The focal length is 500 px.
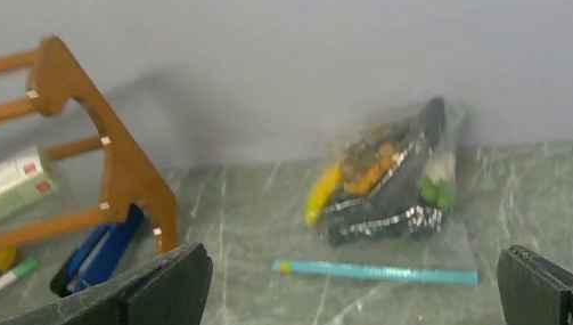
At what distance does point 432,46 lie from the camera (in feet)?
2.043

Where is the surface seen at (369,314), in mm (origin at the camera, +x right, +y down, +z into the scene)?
(104, 189, 600)

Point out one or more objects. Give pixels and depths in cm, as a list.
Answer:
- bag (386, 179): 64.6 cm

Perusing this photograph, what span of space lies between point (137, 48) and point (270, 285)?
35.8cm

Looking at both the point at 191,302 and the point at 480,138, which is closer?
the point at 191,302

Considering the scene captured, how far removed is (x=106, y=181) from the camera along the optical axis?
2.024ft

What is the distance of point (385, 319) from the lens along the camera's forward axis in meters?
0.589

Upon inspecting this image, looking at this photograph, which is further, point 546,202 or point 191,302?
point 546,202

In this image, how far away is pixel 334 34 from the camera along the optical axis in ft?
2.087

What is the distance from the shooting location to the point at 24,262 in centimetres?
78.3

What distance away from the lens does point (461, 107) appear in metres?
0.685

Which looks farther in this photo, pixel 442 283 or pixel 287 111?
pixel 287 111

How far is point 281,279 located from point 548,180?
0.401m

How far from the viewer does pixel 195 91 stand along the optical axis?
0.740 metres

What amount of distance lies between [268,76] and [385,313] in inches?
13.89

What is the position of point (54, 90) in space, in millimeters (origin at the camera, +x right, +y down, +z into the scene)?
(-231, -71, 550)

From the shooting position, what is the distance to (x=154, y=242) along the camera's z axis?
754 millimetres

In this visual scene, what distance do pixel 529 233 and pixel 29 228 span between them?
0.607 metres
